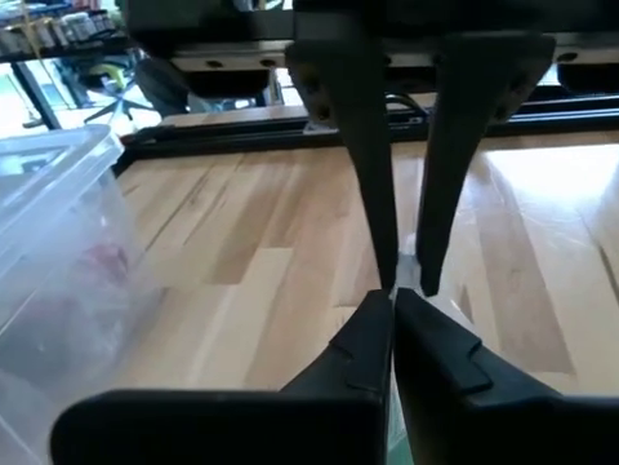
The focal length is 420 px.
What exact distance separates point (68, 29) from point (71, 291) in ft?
6.918

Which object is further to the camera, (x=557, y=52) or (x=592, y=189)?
(x=592, y=189)

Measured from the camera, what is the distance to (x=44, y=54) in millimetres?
1996

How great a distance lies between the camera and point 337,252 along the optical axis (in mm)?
407

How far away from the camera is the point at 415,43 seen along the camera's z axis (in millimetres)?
138

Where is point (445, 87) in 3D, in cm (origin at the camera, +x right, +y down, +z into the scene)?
(4.4, -4.6, 13.1)

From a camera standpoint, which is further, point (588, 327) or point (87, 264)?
point (87, 264)

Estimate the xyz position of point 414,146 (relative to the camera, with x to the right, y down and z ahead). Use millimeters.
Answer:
(143, -116, 557)

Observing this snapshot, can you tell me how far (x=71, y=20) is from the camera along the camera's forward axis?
1.966 metres

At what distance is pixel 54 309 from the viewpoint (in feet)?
0.935

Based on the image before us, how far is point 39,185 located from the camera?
26.5 cm

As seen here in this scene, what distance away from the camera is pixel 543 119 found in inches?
20.32

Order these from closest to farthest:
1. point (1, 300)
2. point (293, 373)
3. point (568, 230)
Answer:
point (1, 300)
point (293, 373)
point (568, 230)

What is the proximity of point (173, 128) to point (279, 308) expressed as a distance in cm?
47.8

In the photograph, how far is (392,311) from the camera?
0.281ft

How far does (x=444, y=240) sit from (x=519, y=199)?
1.092 feet

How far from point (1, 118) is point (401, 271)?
422.0 centimetres

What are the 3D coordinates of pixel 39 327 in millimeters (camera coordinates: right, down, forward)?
(-167, 59, 269)

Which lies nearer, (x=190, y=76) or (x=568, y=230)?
(x=190, y=76)

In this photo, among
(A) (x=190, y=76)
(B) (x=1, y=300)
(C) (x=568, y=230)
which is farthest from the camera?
(C) (x=568, y=230)

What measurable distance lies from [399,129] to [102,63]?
9.939 ft

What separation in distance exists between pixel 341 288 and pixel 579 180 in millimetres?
290

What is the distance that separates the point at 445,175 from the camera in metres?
0.137
